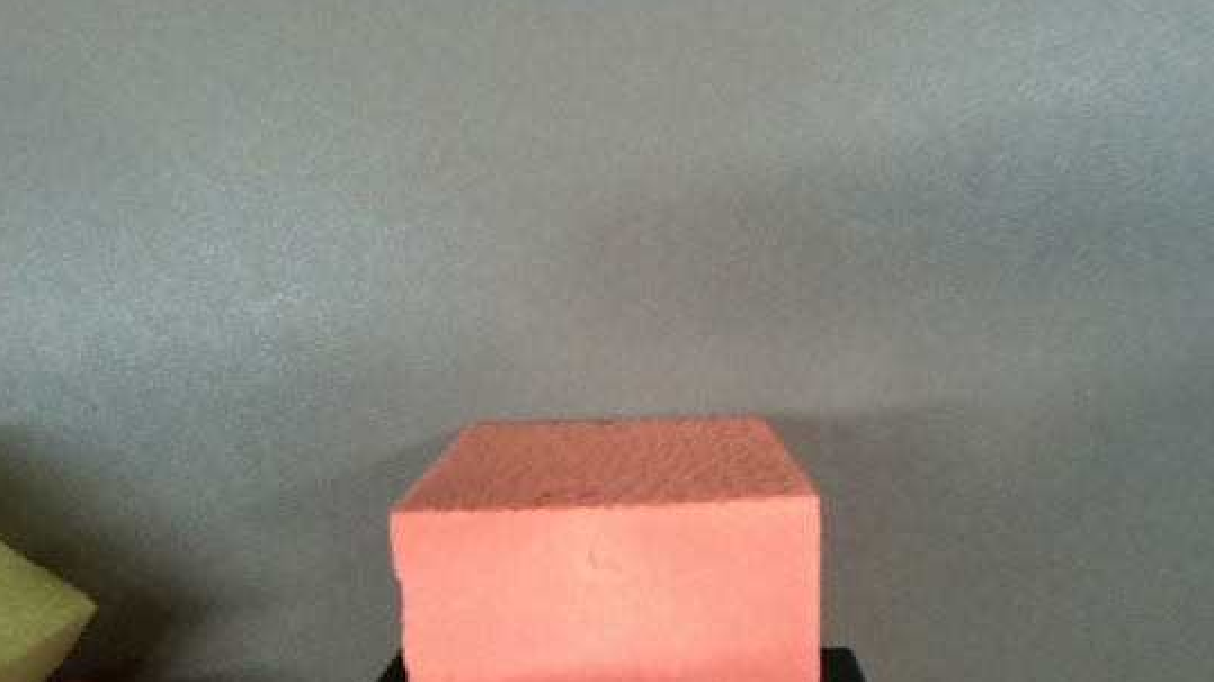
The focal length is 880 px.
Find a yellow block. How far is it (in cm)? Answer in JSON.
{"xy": [23, 620], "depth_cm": 16.0}
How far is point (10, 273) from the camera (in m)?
0.167
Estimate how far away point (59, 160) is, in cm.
16.4
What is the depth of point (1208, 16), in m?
0.171
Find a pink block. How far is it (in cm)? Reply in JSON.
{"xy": [613, 579], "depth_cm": 11.8}
